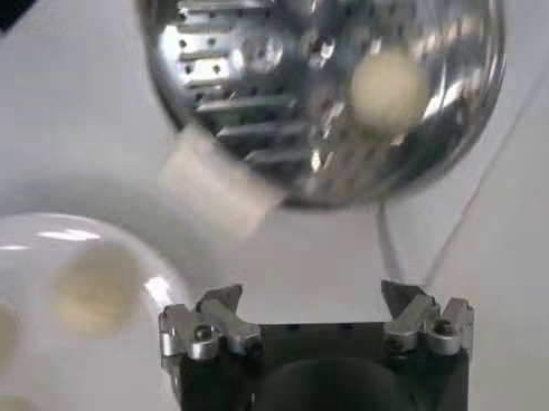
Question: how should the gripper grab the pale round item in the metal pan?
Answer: Gently from the sides, with light force.

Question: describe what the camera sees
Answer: A gripper's two jaws point at a white surface with a shiny perforated metal pan holding a pale round item, and a white plate with more pale round items sits at left.

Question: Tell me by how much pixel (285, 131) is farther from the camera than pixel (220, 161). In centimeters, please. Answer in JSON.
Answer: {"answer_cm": 6.8}

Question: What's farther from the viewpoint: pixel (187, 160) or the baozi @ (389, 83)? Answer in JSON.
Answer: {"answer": "baozi @ (389, 83)"}

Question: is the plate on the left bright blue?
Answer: No, the plate on the left is white.

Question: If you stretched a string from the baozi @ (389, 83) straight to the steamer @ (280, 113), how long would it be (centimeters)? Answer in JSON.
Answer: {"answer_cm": 9.7}

